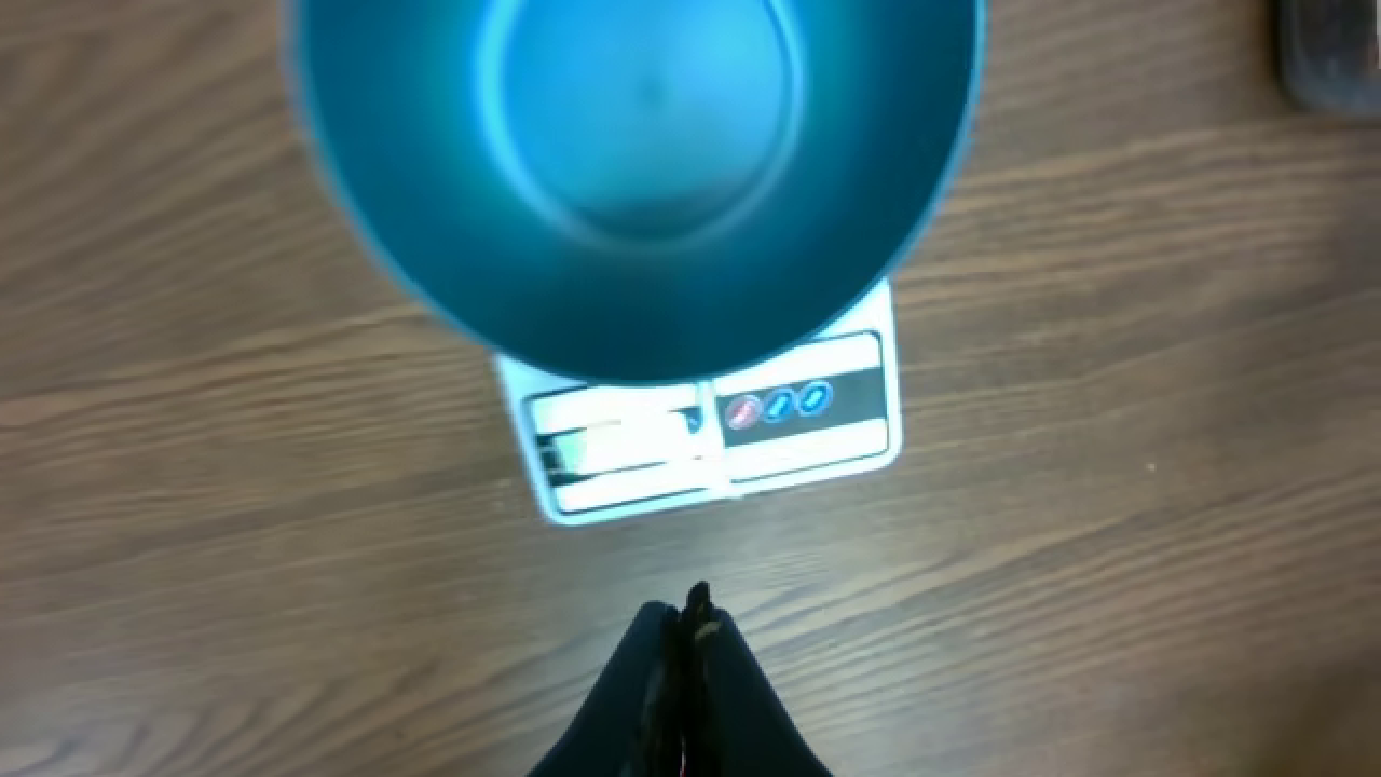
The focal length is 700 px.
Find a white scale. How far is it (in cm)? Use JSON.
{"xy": [713, 432], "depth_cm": 28.3}
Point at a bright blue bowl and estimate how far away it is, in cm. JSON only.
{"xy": [637, 175], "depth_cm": 24.2}
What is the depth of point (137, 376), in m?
0.288
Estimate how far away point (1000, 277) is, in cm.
28.7
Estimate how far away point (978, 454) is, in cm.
30.8
